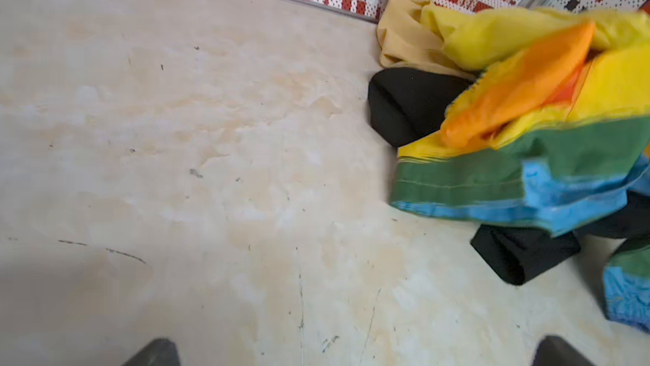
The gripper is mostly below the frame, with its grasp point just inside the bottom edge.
### Relative to the gripper, how far over to the left or right is the black cloth near (409,94) (centimeters)? Number only. Positive means right.
+7.0

### If we only count the gripper's forward direction, how far is the black cloth near (409,94) from the fingertips (centimeters)? Number only.
36.1

